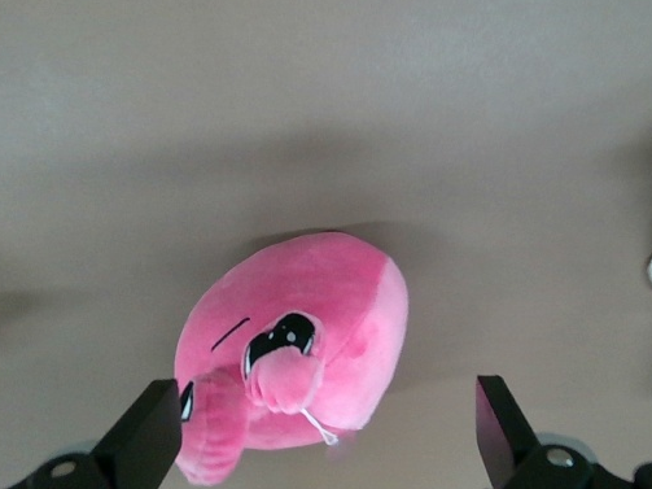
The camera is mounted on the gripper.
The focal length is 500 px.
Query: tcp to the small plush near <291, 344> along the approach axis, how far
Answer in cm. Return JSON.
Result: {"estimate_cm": 10.0}
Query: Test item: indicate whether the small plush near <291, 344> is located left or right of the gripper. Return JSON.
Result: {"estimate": "left"}
